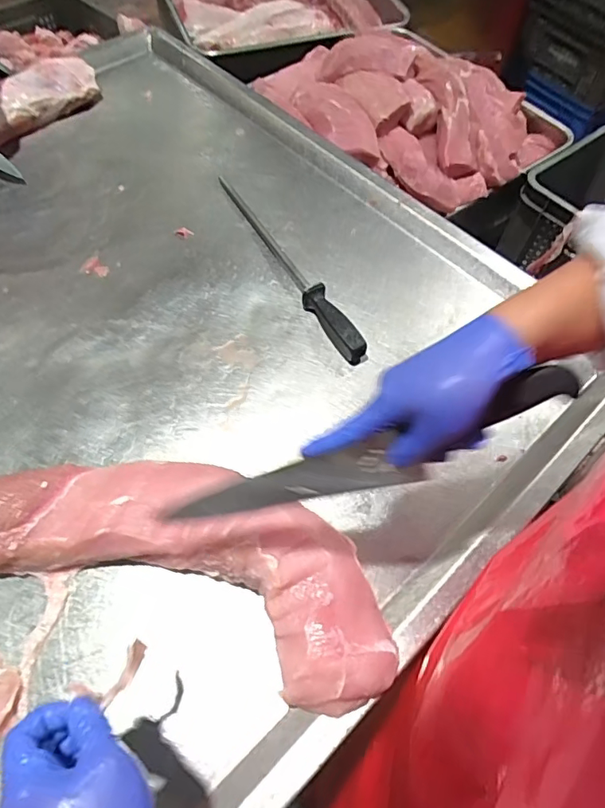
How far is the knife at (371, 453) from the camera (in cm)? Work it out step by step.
Edges: (173, 519), (568, 370)
Actual span parallel to the image plane ≈ 34.0 cm
Span in pixels = √((568 − 173)² + (519 − 370)²) = 422 px
Focal length ≈ 500 px
Distance = focal length × actual span ÷ span in pixels = 500 × 34.0 ÷ 422 = 40.3 cm
